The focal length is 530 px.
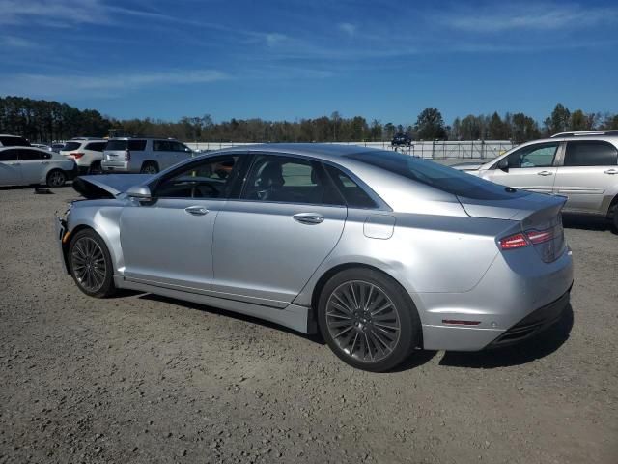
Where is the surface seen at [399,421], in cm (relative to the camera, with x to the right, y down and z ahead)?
(53, 112, 313)

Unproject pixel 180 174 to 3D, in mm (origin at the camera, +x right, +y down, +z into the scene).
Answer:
(-1201, -535, 4949)

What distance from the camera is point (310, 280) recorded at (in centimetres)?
389

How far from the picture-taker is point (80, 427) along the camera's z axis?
3.07 m

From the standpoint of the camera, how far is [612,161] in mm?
9266

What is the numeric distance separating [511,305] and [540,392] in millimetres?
638

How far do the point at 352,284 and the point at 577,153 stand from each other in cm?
779

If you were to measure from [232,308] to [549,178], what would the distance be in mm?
7626

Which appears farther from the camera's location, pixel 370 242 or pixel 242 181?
pixel 242 181

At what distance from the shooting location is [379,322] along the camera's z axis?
12.0ft

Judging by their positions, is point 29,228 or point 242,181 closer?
point 242,181

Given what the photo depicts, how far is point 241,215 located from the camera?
4.27 metres

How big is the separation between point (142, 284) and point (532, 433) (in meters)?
3.51

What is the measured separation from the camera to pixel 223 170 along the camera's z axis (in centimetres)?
470

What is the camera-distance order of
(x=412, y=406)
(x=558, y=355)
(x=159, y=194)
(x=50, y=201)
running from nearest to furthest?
(x=412, y=406), (x=558, y=355), (x=159, y=194), (x=50, y=201)

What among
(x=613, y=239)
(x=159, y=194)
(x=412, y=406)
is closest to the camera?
(x=412, y=406)

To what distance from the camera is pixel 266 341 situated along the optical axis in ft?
14.3

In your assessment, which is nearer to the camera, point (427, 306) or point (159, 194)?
point (427, 306)

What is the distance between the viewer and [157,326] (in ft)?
15.5

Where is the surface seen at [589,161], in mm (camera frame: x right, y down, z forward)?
(5036, -1257, 9539)

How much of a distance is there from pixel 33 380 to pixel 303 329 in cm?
192

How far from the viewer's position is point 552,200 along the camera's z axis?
3.92 meters

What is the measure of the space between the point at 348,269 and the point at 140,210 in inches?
89.3
